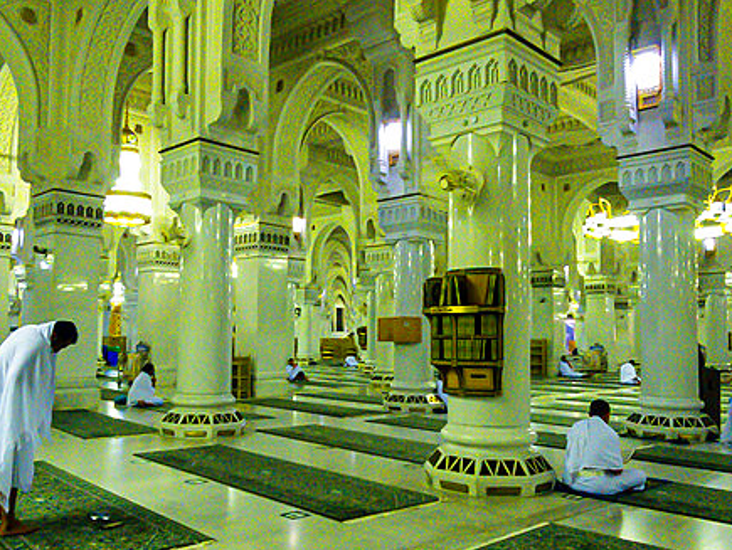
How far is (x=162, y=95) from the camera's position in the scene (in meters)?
7.60

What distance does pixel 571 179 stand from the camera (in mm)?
18641

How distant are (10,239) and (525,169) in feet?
30.4

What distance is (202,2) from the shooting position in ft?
24.4

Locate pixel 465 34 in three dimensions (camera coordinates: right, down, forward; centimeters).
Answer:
(69, -168, 507)

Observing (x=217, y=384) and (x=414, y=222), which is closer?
(x=217, y=384)

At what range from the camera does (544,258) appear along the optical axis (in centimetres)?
1808

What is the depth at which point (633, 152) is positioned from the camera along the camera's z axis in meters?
7.75

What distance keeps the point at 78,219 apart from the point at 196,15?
11.0ft

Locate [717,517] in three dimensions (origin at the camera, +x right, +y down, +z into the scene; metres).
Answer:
(2.06, 1.42, 4.19)

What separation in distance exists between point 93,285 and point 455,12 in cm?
644

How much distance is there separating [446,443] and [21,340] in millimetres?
2841

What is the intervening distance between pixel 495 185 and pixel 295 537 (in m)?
2.66

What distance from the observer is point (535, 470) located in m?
4.86

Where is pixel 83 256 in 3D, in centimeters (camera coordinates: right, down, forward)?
(-370, -24, 935)

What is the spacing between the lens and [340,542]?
3596 mm

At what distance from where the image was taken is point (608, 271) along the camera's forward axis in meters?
19.2

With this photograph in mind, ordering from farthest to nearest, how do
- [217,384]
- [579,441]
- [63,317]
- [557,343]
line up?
[557,343]
[63,317]
[217,384]
[579,441]

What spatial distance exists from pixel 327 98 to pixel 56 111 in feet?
19.2

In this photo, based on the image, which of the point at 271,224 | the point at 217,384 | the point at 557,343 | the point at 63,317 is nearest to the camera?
the point at 217,384

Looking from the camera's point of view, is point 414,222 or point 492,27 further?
point 414,222

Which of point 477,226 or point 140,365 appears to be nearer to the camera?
point 477,226

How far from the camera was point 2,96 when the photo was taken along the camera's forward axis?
459 inches
